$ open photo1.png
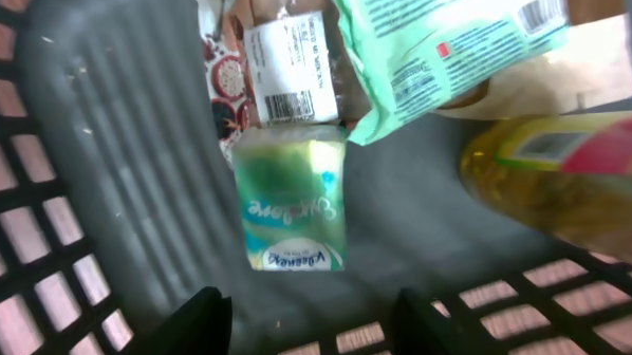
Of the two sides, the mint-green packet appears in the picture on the right.
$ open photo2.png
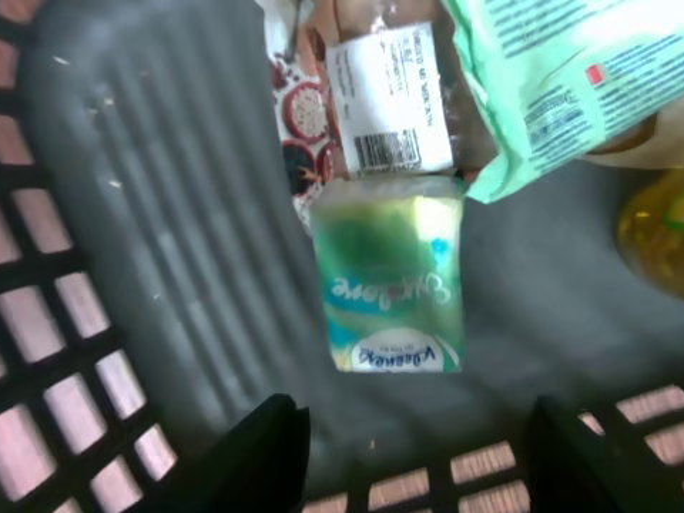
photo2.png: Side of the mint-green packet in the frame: right.
